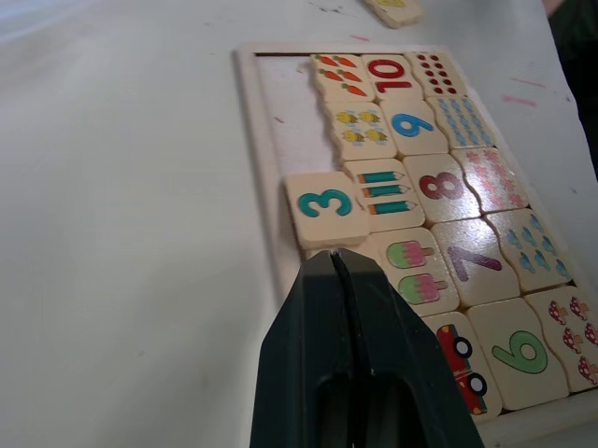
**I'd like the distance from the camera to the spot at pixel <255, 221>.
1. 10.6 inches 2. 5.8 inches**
2. 5.8 inches

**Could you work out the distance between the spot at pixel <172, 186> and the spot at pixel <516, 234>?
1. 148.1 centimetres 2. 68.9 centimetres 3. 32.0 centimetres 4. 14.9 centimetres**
4. 14.9 centimetres

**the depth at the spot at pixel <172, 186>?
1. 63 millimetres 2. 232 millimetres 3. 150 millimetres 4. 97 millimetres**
3. 150 millimetres

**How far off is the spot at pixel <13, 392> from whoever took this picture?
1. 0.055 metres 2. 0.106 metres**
2. 0.106 metres

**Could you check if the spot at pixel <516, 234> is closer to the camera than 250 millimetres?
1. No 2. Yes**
2. Yes

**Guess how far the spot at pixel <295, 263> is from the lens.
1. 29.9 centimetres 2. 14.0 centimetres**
2. 14.0 centimetres

